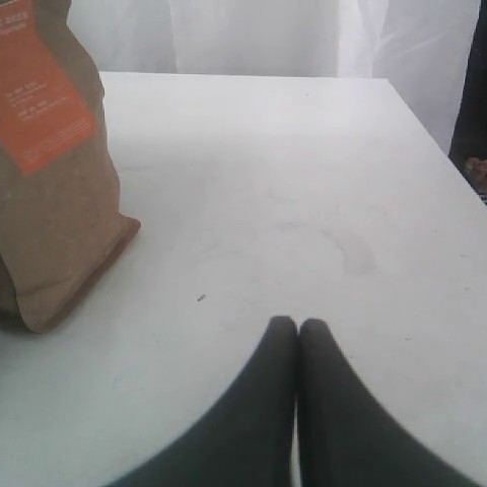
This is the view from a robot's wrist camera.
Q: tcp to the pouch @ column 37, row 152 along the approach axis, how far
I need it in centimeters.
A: Roughly 18.2cm ahead of the tips.
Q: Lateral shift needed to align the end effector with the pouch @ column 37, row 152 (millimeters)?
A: Looks like 146mm to the left.
